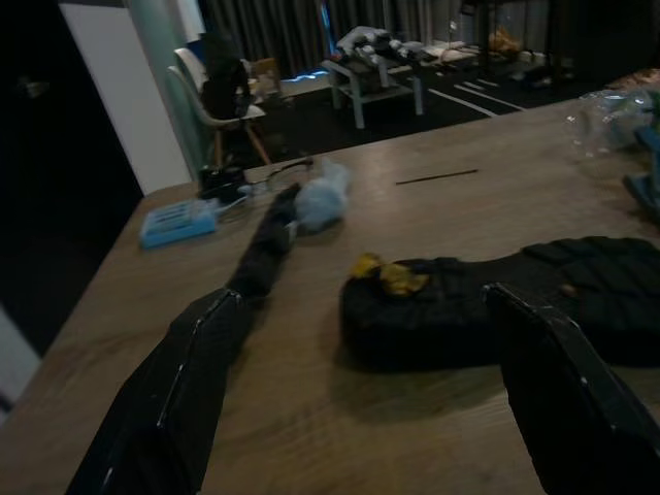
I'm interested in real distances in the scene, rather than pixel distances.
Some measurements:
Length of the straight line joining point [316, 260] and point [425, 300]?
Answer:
13.3 cm.
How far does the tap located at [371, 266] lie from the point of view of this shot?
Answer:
Not in frame.
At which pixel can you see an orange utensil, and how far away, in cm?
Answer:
Not in frame.
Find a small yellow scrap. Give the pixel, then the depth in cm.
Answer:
[391, 272], 27.3 cm
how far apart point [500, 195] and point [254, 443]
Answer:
31.6 cm.
